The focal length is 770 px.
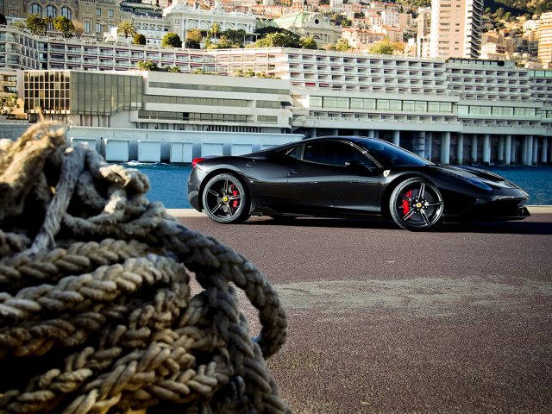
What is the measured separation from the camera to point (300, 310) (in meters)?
4.88

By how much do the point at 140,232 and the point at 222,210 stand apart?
8.38 metres

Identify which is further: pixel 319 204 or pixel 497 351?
pixel 319 204

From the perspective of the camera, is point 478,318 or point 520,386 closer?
point 520,386

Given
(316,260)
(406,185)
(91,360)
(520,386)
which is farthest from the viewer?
(406,185)

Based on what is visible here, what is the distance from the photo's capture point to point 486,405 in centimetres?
313

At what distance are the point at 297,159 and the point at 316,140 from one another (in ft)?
1.14

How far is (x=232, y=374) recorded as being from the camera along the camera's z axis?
1.80 m

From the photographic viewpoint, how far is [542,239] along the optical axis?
29.6 feet

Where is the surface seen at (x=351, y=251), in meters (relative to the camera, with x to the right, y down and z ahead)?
(0.76, 0.45, 7.68)

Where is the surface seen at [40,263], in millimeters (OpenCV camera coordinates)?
(-472, 113, 1532)

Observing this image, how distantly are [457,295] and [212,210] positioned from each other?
5.11m

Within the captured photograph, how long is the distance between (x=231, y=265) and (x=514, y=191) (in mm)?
8314

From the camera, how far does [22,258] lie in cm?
153

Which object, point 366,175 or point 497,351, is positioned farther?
point 366,175

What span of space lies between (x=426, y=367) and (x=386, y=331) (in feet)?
2.27

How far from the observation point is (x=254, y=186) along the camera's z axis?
9.83m

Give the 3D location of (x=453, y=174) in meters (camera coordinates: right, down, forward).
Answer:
(2.17, -0.40, 9.42)

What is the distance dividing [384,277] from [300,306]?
1394 millimetres

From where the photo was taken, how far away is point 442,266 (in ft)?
22.5

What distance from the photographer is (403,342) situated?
408 cm

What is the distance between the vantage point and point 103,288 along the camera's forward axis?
5.09ft

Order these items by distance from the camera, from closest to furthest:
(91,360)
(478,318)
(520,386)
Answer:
(91,360)
(520,386)
(478,318)
